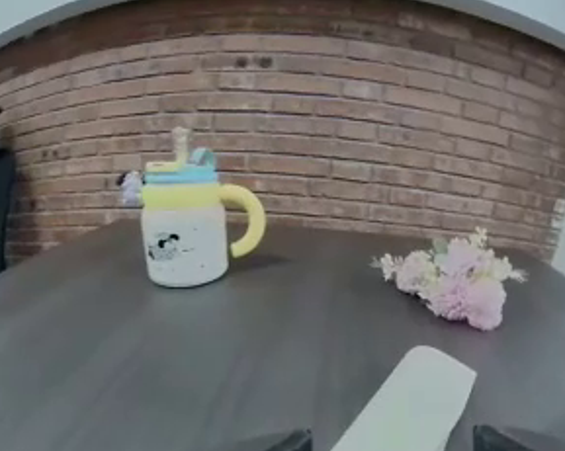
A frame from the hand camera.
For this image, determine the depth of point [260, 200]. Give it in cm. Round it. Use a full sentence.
The camera sees point [260, 200] at a depth of 94 centimetres.

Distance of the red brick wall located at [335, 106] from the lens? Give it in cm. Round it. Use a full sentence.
Looking through the camera, the red brick wall located at [335, 106] is about 85 centimetres away.

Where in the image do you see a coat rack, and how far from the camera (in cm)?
I can't see the coat rack here.

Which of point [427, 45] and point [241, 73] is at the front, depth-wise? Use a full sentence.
Comparing point [427, 45] and point [241, 73], the smaller distance from the camera belongs to point [427, 45].

